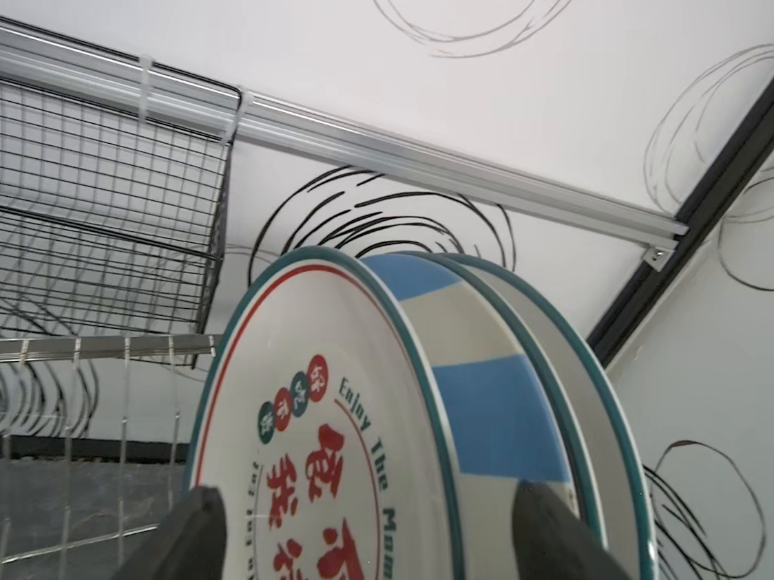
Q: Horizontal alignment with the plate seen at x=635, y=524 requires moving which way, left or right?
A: right
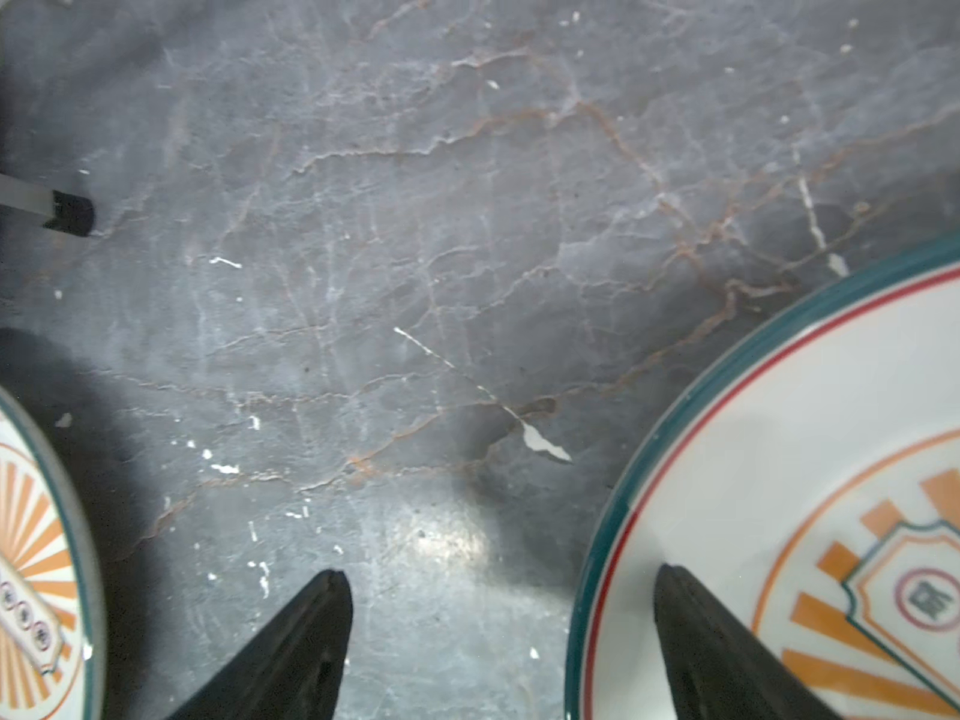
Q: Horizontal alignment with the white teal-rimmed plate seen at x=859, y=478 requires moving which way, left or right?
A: right
